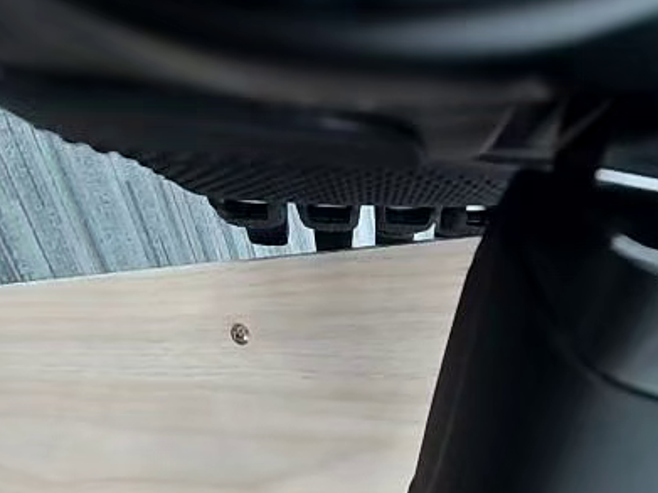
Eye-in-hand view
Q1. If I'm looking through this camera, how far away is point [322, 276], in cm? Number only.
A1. 17

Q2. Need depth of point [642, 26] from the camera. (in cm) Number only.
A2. 4

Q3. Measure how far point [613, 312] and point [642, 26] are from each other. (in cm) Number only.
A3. 2

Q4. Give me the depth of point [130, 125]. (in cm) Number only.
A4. 6

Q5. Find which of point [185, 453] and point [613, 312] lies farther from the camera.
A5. point [185, 453]

